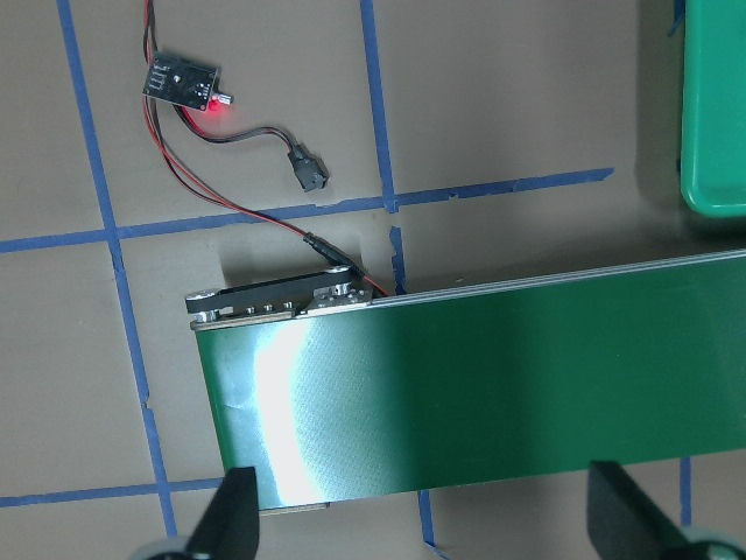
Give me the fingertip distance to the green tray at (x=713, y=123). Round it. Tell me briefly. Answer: The gap between the jaw tips and the green tray at (x=713, y=123) is about 42 cm.
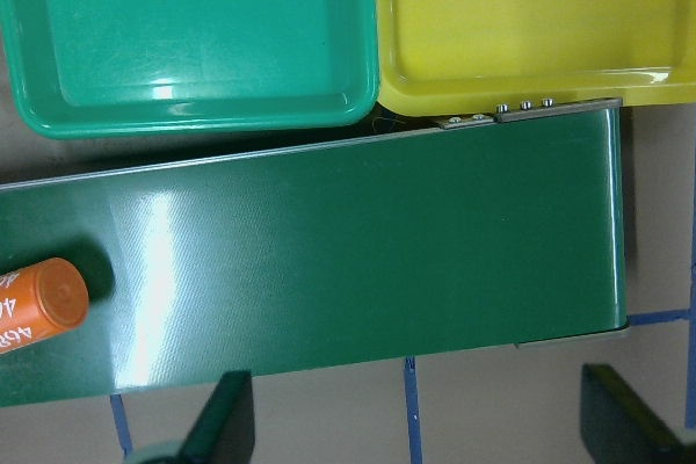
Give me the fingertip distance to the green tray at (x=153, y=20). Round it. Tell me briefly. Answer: The gap between the jaw tips and the green tray at (x=153, y=20) is about 33 cm.
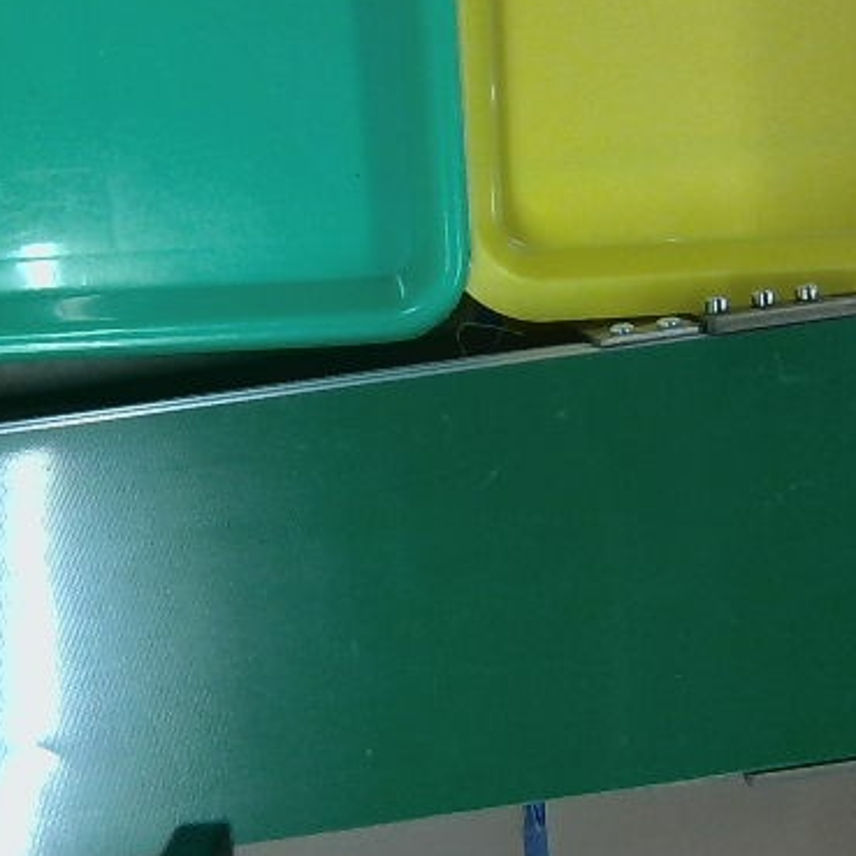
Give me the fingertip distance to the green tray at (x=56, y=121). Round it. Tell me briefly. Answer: The gap between the jaw tips and the green tray at (x=56, y=121) is about 32 cm.
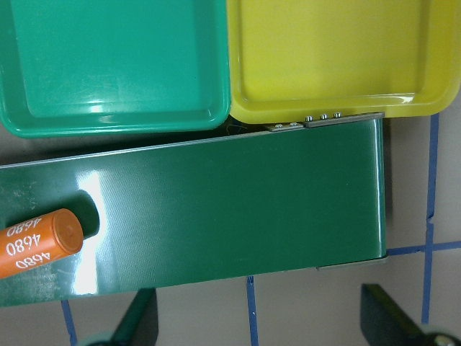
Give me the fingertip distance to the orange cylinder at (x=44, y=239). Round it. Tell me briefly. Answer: The gap between the jaw tips and the orange cylinder at (x=44, y=239) is about 24 cm.
